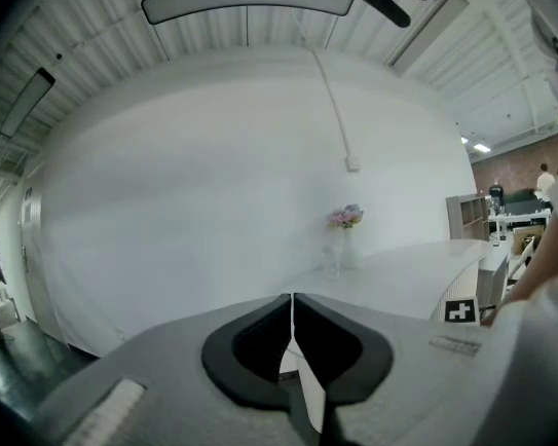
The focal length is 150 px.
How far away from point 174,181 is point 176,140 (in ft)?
0.88

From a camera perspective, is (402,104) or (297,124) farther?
(402,104)

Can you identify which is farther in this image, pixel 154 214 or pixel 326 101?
pixel 326 101

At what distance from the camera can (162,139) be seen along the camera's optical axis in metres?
0.79

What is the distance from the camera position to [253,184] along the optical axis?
0.81 m

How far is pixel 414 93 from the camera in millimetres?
990

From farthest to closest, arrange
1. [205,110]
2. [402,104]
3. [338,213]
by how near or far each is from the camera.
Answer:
[402,104], [205,110], [338,213]

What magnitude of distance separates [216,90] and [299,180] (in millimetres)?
860

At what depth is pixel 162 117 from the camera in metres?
0.80

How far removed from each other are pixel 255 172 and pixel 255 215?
0.774ft

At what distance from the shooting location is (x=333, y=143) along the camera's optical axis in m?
0.86

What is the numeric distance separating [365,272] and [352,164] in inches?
24.54

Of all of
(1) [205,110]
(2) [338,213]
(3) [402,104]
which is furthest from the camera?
(3) [402,104]

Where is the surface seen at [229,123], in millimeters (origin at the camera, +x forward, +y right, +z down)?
(822, -307, -592)

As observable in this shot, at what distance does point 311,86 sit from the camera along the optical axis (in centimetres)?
88.1

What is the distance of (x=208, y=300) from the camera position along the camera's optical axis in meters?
0.76

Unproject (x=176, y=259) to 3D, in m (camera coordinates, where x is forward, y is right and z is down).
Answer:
(0.763, -0.559, 0.199)

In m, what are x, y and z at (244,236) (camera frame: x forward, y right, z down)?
(0.793, -0.180, 0.072)

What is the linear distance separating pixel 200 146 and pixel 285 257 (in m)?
0.79

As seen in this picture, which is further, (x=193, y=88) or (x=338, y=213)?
(x=193, y=88)

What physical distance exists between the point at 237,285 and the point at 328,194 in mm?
696

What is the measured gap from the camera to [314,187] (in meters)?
0.83

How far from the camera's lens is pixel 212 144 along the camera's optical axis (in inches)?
31.83
